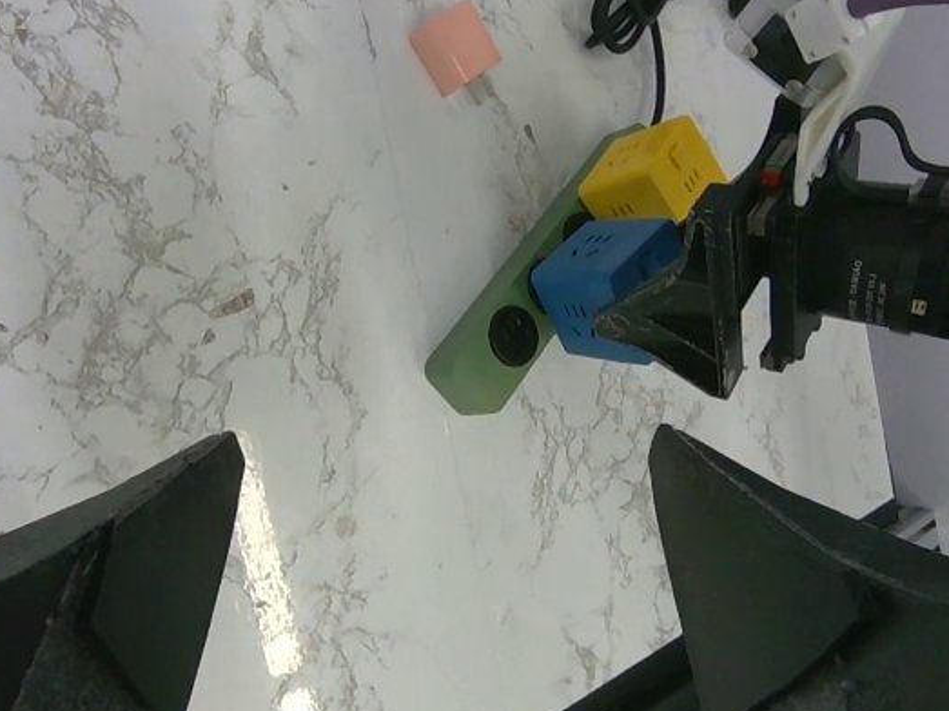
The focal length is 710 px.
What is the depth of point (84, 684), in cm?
8.6
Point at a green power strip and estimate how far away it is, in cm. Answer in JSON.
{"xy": [479, 367], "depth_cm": 41.4}
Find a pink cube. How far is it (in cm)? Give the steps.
Position in the image: (454, 46)
Edges: (436, 15), (475, 78)
Apparent size = sqrt((475 - 436)^2 + (78 - 15)^2) = 74 px
Actual size: about 4.2 cm
Distance = focal length * actual size / apparent size = 710 * 4.2 / 74 = 40.3 cm
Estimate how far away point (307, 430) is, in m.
0.385
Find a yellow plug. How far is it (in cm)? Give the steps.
Position in the image: (652, 173)
Edges: (590, 209), (710, 149)
Apparent size = sqrt((710 - 590)^2 + (209 - 149)^2) = 134 px
Actual size: about 8.2 cm
Distance = focal length * actual size / apparent size = 710 * 8.2 / 134 = 43.4 cm
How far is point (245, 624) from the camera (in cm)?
36.0
